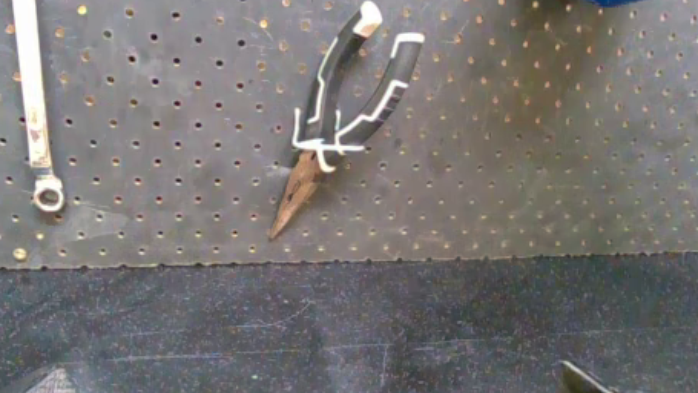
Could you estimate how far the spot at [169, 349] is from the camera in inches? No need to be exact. Estimated at 11 inches.
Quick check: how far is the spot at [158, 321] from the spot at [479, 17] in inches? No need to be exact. Roughly 11 inches in a straight line.
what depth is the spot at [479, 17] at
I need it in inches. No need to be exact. Depth: 13 inches.
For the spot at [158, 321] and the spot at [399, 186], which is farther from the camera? I think the spot at [399, 186].
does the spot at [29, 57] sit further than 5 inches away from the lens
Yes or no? Yes
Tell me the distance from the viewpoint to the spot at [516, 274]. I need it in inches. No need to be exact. Approximately 16 inches.
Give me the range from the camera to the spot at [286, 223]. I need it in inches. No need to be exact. Around 14 inches.
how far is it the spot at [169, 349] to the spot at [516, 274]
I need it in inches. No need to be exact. It's about 11 inches.
